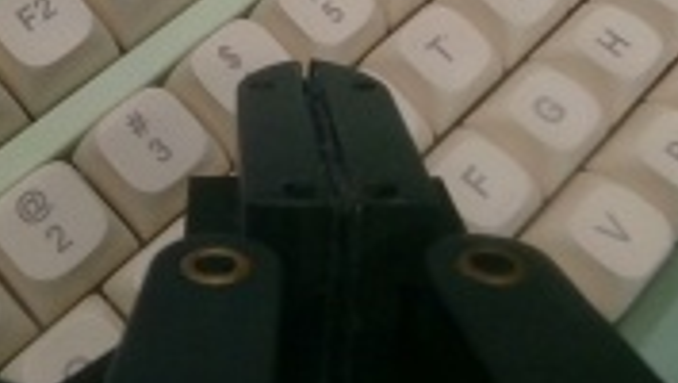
(1) camera to point x=565, y=342 distance pls
[A] 6.4 centimetres
[B] 3.7 centimetres
Solution: [A]
(2) Which of the keyboard at x=557, y=9 and point x=9, y=90 is at the greater distance from the camera?
[A] point x=9, y=90
[B] the keyboard at x=557, y=9
Solution: [B]
(3) How far from the keyboard at x=557, y=9 is point x=565, y=342?
[A] 20.2 centimetres
[B] 9.9 centimetres
Solution: [B]
(4) How far off is point x=561, y=312 from whoever took this picture?
[A] 3.8 centimetres
[B] 11.8 centimetres
[C] 2.1 centimetres
[D] 6.7 centimetres
Solution: [D]
(5) Need depth of point x=304, y=212 from the camera.
[A] 4.1 centimetres
[B] 7.6 centimetres
[C] 26.2 centimetres
[D] 14.1 centimetres
Solution: [B]
(6) What distance separates point x=365, y=270 from the camera?
[A] 5.0 centimetres
[B] 7.7 centimetres
[C] 3.3 centimetres
Solution: [B]
(7) In this picture, how far from the camera is point x=446, y=273?
[A] 7.1 centimetres
[B] 10.3 centimetres
Solution: [A]
(8) What depth does the camera see point x=630, y=304 at?
[A] 4.8 centimetres
[B] 8.0 centimetres
[C] 13.2 centimetres
[D] 21.8 centimetres
Solution: [C]
